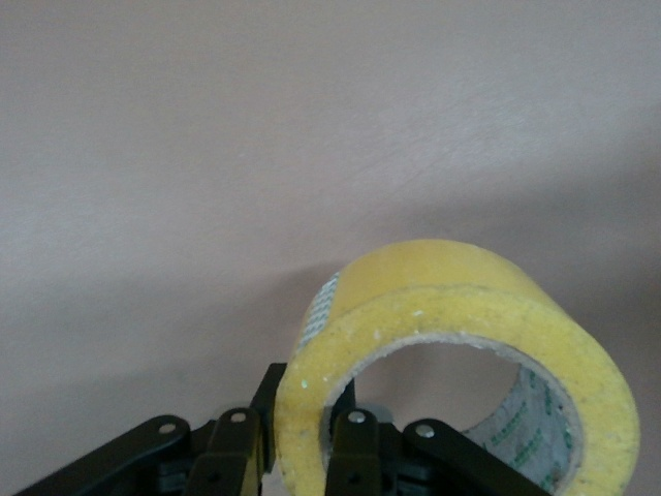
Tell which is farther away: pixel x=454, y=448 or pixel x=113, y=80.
pixel x=113, y=80
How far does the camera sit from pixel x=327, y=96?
237 mm
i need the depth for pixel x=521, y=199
252 mm
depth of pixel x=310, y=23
233 mm
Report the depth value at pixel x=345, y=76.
237 mm
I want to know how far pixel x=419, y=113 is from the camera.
242 mm
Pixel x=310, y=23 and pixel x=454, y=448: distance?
231 mm
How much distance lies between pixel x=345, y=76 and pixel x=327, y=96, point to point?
16 mm
